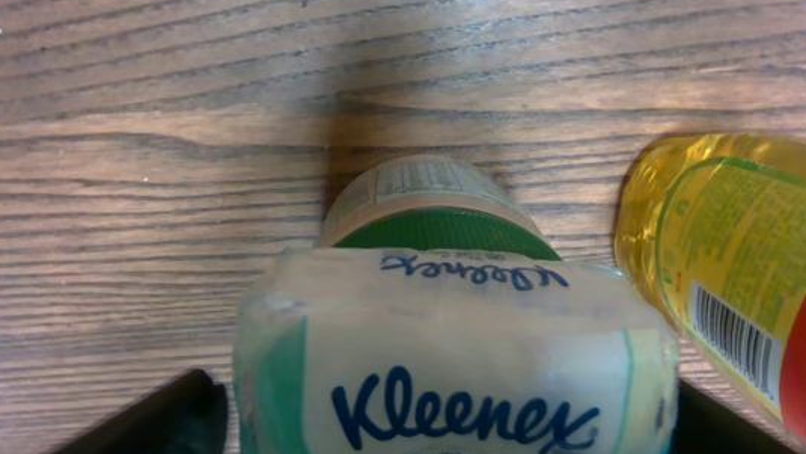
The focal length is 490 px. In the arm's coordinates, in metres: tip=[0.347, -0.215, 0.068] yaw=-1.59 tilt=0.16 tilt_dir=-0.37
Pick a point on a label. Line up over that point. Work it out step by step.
Label: pixel (779, 272)
Where the gripper would land: (402, 259)
Gap right in the image: about 0.076 m
Gap up in the image: about 0.022 m (measured in the arm's xy plane; from this camera angle, the point appears below the landing spot)
Image right, in the arm's axes = (cos(yaw), sin(yaw)) = (cos(-1.59), sin(-1.59)) = (-0.019, -1.000)
Image up, in the arm's axes = (-sin(yaw), cos(yaw)) = (1.000, -0.019)
Move = gap right * image right + gap up * image up = 0.076 * (-0.019, -1.000) + 0.022 * (1.000, -0.019) = (0.021, -0.076) m
Target = tip + move = (0.347, -0.215) + (0.021, -0.076) = (0.368, -0.291) m
Distance to move = sqrt(0.021^2 + (-0.076)^2) = 0.079 m
Lined up before the move (within 0.02 m)? 0.079 >= 0.02, so no
